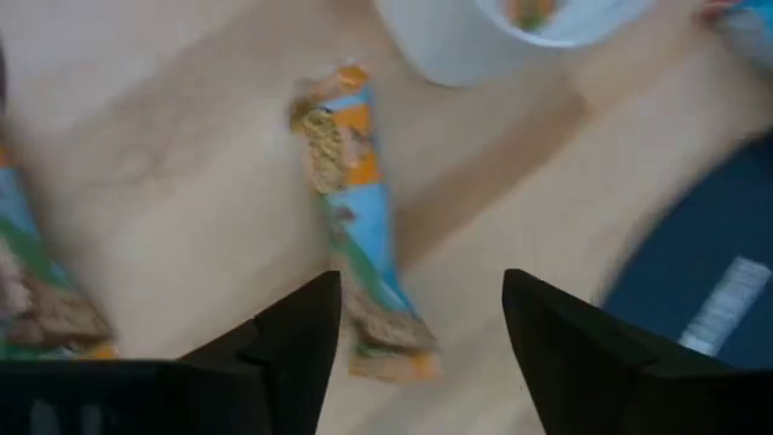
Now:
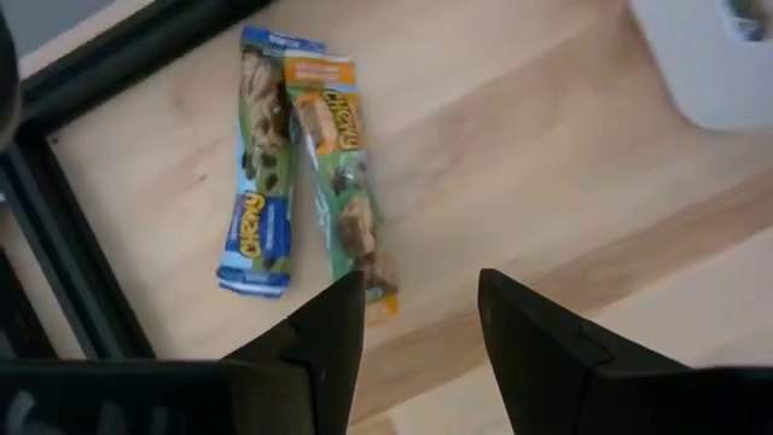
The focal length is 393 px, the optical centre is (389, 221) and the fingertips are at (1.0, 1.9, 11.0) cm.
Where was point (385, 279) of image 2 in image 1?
[79, 330]
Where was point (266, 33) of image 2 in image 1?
out of view
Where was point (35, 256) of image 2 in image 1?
out of view
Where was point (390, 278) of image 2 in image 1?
[93, 323]
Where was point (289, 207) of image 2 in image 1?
out of view
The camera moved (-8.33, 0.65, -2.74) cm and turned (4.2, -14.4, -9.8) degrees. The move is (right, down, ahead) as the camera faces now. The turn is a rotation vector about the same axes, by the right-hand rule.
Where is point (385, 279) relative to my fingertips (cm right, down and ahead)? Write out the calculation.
In image 1: (79, 330)
Lens distortion: small
Without the rotation = (79, 330) rotated by (-4.2, 14.4, 9.8) degrees = (198, 303)
Shift in x = 198 - 385 = -187 px
Pixels from centre = 198 - 389 = -191 px
Depth = (focal length * move right - pixels from centre * move ahead) / shift = (393 * (-8.33) - (-191) * (-2.74)) / (-187) = (-3273.69 - 523.34) / (-187) = -3797.03 / (-187) = 20.3 cm
Right of the camera = (x - centre x) * depth / focal length = (385 - 389) * 20.3 / 393 = -0.2 cm
Down from the camera = (y - centre y) * depth / focal length = (279 - 221) * 20.3 / 393 = 3.0 cm
Offset = (right, down, depth) - fingertips = (-0.2, 3.0, 20.3) - (1.0, 1.9, 11.0) = (-1.2, 1.1, 9.3) cm
Between the fingers? no
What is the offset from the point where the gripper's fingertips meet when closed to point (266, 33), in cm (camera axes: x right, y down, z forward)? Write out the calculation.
In image 1: out of view, so can't triangulate
Depth by eye ~ 19.5 cm
Right of the camera = (x - centre x) * depth / focal length = (266 - 389) * 19.5 / 393 = -6.1 cm
Down from the camera = (y - centre y) * depth / focal length = (33 - 221) * 19.5 / 393 = -9.3 cm
Offset = (right, down, depth) - fingertips = (-6.1, -9.3, 19.5) - (1.0, 1.9, 11.0) = (-7.1, -11.2, 8.5) cm
Between the fingers? no
